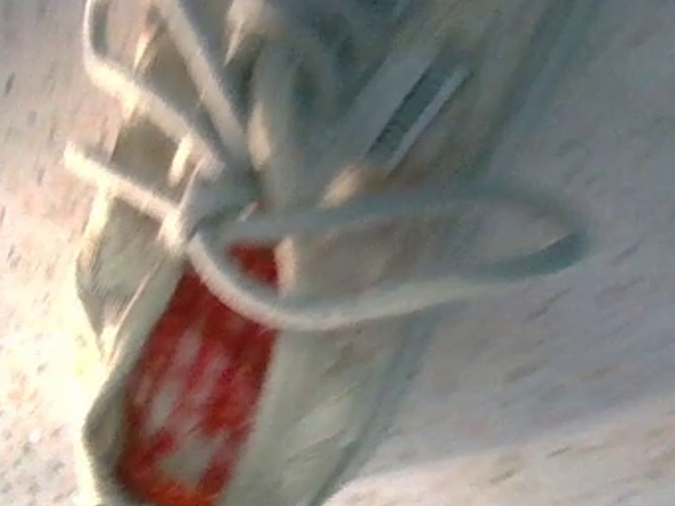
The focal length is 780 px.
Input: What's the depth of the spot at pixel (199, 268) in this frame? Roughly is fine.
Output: 0.14 meters.
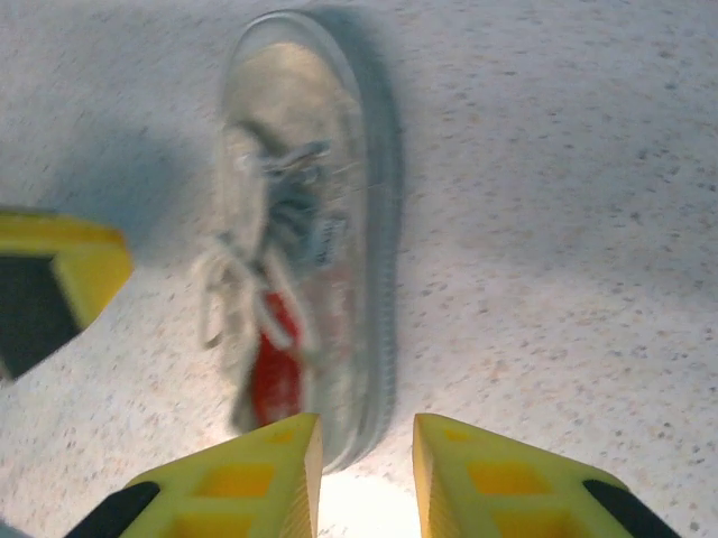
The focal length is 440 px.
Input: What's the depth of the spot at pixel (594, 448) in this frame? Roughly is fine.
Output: 0.21 meters.
